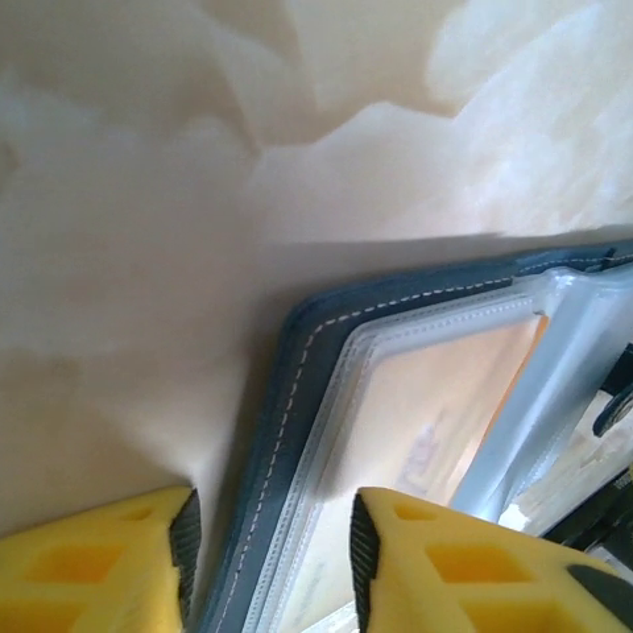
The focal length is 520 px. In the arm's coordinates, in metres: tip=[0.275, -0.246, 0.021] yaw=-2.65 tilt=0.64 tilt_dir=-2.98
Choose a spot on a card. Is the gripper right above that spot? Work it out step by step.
Card: at (449, 397)
Where the gripper would land: (272, 510)
Offset right in the picture ≈ 0.040 m
Offset up in the picture ≈ 0.009 m
Picture right, in the arm's axes = (cos(yaw), sin(yaw)) = (cos(-2.65), sin(-2.65)) = (-0.882, -0.472)
Picture up, in the arm's axes = (-sin(yaw), cos(yaw)) = (0.472, -0.882)
Move = offset right × picture right + offset up × picture up = 0.040 × (-0.882, -0.472) + 0.009 × (0.472, -0.882) = (-0.031, -0.027) m
Goal = tip + move = (0.275, -0.246) + (-0.031, -0.027) = (0.244, -0.273) m
Distance to move = √((-0.031)² + (-0.027)²) = 0.041 m
Lined up (within 0.02 m)? 0.041 ≥ 0.02, so no
